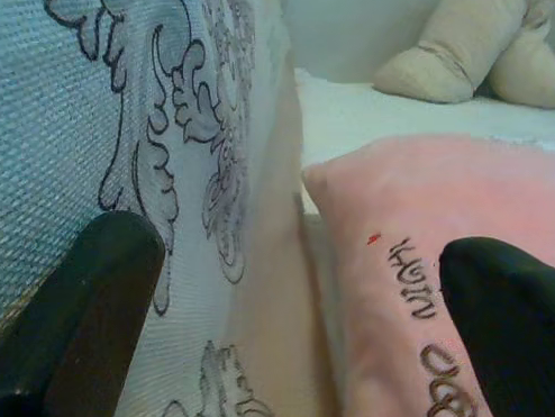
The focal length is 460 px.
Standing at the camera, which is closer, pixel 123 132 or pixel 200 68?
pixel 123 132

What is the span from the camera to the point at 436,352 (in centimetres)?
19.2

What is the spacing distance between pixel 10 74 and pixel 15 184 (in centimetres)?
1.8

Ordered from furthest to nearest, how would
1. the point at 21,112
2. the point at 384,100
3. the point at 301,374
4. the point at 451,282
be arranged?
the point at 384,100
the point at 301,374
the point at 451,282
the point at 21,112

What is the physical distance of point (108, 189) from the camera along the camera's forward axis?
104 millimetres

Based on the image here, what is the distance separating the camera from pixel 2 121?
72 millimetres

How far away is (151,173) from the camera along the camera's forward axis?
0.13m

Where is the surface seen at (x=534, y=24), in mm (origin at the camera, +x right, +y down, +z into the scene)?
(595, -427, 1086)

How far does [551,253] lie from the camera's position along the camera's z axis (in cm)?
23.2

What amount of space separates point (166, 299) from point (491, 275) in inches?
3.67

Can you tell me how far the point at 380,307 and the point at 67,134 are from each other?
0.581 feet

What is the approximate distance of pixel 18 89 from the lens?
0.245 ft

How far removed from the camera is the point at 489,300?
0.276ft

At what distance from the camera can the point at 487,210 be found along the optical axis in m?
0.27

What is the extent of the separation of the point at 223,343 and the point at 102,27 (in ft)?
0.50

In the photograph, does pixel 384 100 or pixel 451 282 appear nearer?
pixel 451 282

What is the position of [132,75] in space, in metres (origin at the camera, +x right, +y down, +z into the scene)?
(-0.037, -0.033, 0.114)

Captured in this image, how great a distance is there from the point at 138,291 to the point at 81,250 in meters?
0.01

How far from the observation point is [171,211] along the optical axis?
14.5 centimetres

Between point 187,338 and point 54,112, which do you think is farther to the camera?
point 187,338

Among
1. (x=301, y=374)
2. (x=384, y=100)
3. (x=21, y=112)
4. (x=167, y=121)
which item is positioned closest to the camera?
(x=21, y=112)

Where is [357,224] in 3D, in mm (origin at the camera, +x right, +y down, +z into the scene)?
(51, 10, 297)

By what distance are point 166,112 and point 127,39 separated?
0.03 metres
